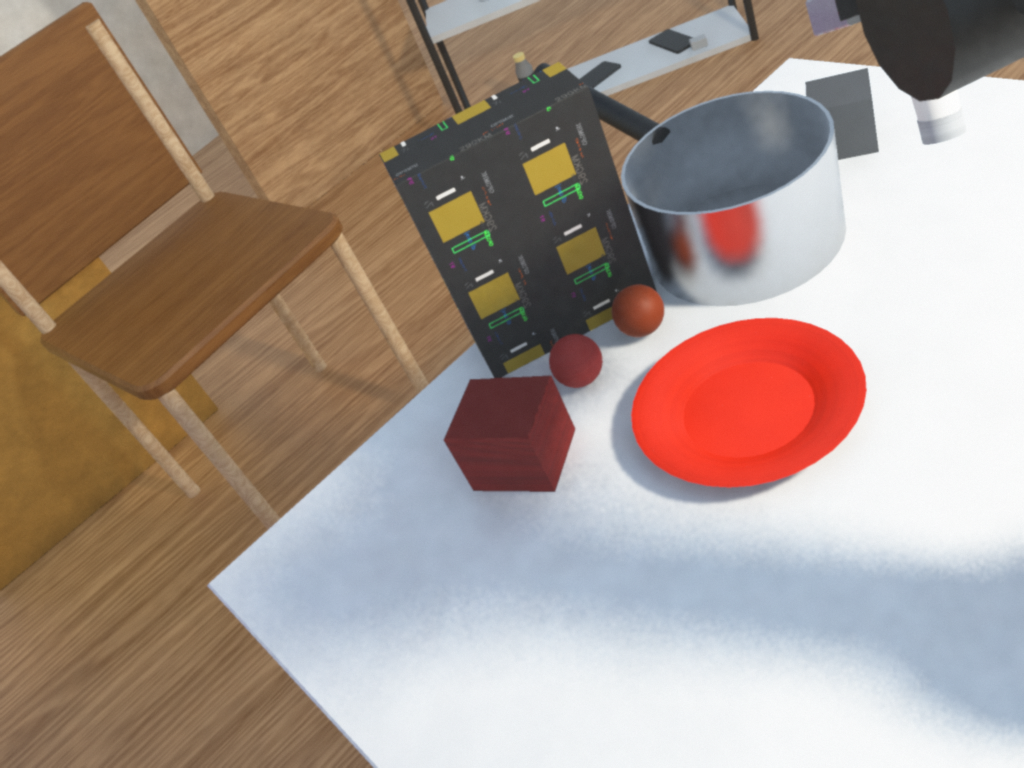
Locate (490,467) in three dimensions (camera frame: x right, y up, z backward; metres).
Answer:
(-0.016, -0.061, -0.709)

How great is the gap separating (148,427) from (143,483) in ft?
0.39

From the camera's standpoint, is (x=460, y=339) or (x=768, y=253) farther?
(x=460, y=339)

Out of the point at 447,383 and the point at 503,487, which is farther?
the point at 447,383

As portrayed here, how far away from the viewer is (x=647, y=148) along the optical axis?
83.9 cm

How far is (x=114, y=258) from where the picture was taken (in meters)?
2.96

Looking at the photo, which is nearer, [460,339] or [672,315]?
[672,315]

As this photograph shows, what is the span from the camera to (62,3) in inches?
115.54

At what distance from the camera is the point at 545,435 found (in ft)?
2.29

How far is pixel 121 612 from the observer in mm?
1803

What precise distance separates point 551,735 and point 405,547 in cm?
20.1

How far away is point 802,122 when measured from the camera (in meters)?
0.81

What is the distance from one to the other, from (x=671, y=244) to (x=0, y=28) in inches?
109.46

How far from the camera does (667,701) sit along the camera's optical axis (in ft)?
1.84

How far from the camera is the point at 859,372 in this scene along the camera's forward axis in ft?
2.18

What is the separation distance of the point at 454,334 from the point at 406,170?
4.431 feet

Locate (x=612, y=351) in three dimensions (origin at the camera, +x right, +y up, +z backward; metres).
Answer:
(0.083, 0.027, -0.798)

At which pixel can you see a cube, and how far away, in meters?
(848, 111), 0.840 meters

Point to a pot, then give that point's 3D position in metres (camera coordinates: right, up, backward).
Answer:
[730,172], at (0.199, 0.192, -0.882)
